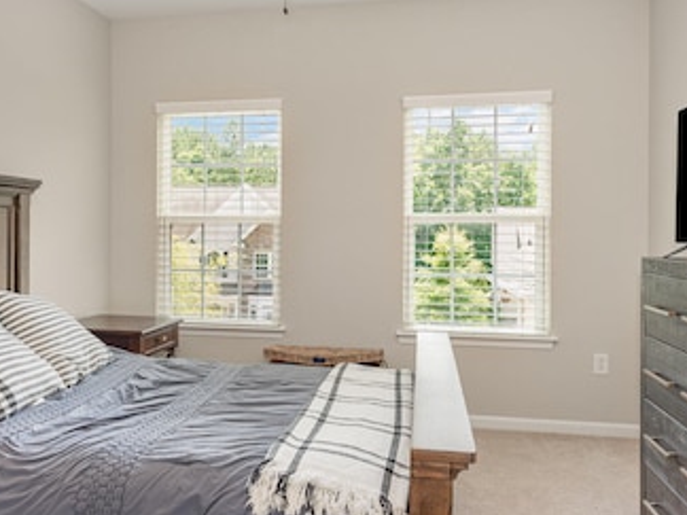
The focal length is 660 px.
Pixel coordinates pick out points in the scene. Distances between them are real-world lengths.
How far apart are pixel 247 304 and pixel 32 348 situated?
6.82 feet

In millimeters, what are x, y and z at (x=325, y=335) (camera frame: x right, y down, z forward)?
(-132, 516, 4503)

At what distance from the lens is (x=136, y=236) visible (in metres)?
4.67

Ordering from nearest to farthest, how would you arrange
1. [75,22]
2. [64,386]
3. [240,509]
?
1. [240,509]
2. [64,386]
3. [75,22]

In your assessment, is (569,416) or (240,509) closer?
(240,509)

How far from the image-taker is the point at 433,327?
442 centimetres

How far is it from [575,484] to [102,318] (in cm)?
285

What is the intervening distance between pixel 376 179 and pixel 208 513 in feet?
9.79

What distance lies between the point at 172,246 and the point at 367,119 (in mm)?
1642

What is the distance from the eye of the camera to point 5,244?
133 inches

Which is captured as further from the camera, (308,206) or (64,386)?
(308,206)

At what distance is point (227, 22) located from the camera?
176 inches

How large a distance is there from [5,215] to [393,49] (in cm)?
258

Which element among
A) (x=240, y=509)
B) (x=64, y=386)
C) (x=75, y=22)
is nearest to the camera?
(x=240, y=509)

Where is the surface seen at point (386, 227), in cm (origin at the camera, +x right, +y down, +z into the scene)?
(28, -20, 440)

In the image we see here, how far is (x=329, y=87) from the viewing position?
439 centimetres

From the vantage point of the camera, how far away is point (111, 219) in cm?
468

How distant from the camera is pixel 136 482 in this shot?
1.77m

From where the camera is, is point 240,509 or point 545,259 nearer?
point 240,509

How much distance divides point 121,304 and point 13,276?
1.30 m

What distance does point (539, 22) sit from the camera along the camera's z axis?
418 cm

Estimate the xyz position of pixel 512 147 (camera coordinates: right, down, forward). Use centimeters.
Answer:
(107, -72, 432)

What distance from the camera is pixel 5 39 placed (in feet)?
11.2
